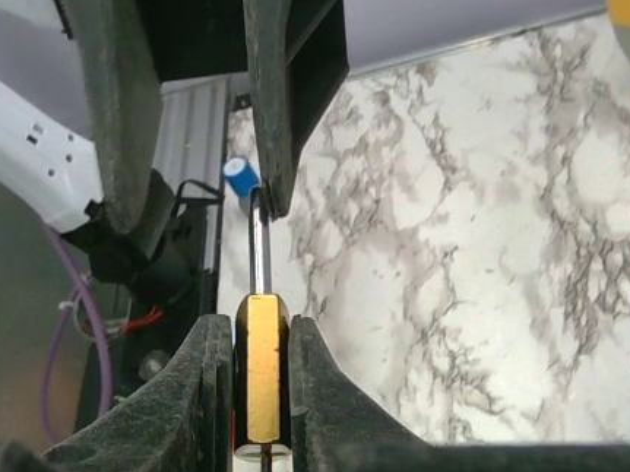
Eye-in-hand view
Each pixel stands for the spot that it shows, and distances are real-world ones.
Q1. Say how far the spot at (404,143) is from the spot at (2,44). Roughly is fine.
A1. 48 cm.

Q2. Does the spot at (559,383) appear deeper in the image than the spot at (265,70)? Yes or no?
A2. Yes.

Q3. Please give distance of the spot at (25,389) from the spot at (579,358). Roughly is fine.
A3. 49 cm.

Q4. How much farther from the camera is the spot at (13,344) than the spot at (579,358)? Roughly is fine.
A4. 17 cm.

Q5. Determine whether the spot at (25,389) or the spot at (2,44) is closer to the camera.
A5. The spot at (25,389).

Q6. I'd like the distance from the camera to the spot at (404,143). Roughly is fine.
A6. 63 cm.

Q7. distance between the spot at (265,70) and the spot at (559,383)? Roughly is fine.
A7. 39 cm.

